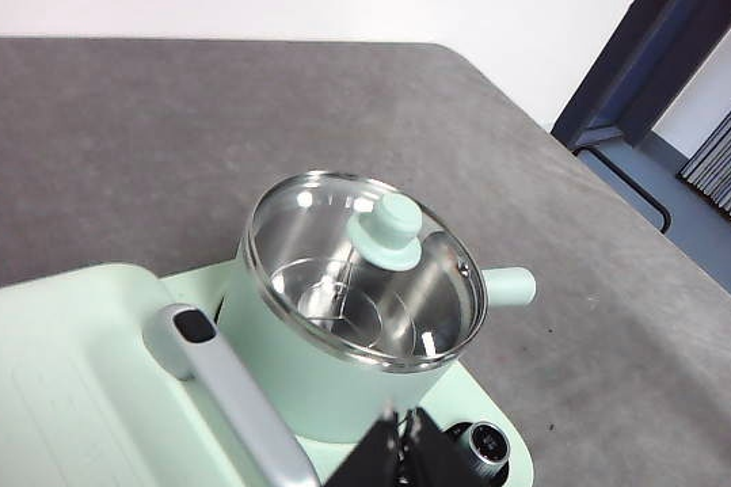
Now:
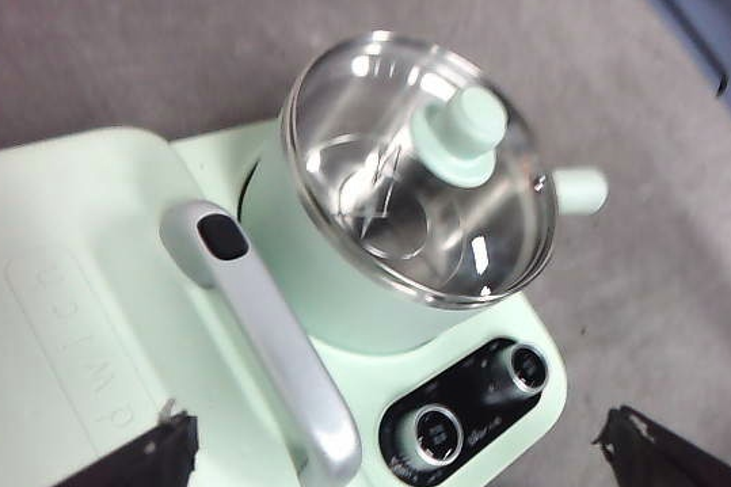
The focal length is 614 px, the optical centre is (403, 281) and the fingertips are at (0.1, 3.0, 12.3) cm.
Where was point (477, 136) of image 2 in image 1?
[400, 226]
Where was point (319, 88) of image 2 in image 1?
[273, 218]
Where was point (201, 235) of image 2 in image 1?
[176, 326]
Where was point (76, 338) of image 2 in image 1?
[70, 424]
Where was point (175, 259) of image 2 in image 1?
[157, 359]
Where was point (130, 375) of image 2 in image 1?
[116, 452]
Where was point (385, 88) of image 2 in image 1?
[328, 216]
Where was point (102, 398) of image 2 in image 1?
[91, 472]
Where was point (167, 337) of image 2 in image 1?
[149, 421]
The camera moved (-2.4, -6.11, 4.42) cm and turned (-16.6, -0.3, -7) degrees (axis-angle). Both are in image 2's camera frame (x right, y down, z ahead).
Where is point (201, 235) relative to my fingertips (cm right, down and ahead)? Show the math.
In image 1: (176, 326)
Lens distortion: small
With the camera's turn undone = (176, 326) rotated by (16.6, 0.3, 7) degrees = (181, 117)
Parallax in y = 117 - 235 = -118 px
Pixels from centre = 117 - 281 = -164 px
Depth = (focal length × move down - pixels from centre × move ahead) / parallax = (614 × (-6.11) - (-164) × 4.42) / (-118) = (-3751.54 - (-724.88)) / (-118) = -3026.66 / (-118) = 25.6 cm
Right of the camera = (x - centre x) × depth / focal length = (201 - 403) × 25.6 / 614 = -8.4 cm
Down from the camera = (y - centre y) × depth / focal length = (235 - 281) × 25.6 / 614 = -1.9 cm
From the fingertips = (right, down, depth) - fingertips = (-8.4, -1.9, 25.6) - (0.1, 3.0, 12.3) = (-8.5, -4.9, 13.3) cm
If I closed now, would that point be between the fingertips? no
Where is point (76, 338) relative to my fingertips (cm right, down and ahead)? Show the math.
In image 1: (70, 424)
Lens distortion: small
With the camera's turn undone = (70, 424) rotated by (16.6, 0.3, 7) degrees = (75, 203)
Parallax in y = 203 - 338 = -135 px
Pixels from centre = 203 - 281 = -78 px
Depth = (focal length × move down - pixels from centre × move ahead) / parallax = (614 × (-6.11) - (-78) × 4.42) / (-135) = (-3751.54 - (-344.76)) / (-135) = -3406.78 / (-135) = 25.2 cm
Right of the camera = (x - centre x) × depth / focal length = (76 - 403) × 25.2 / 614 = -13.4 cm
Down from the camera = (y - centre y) × depth / focal length = (338 - 281) × 25.2 / 614 = 2.3 cm
From the fingertips = (right, down, depth) - fingertips = (-13.4, 2.3, 25.2) - (0.1, 3.0, 12.3) = (-13.5, -0.7, 12.9) cm
If I closed now, would that point be between the fingertips? no
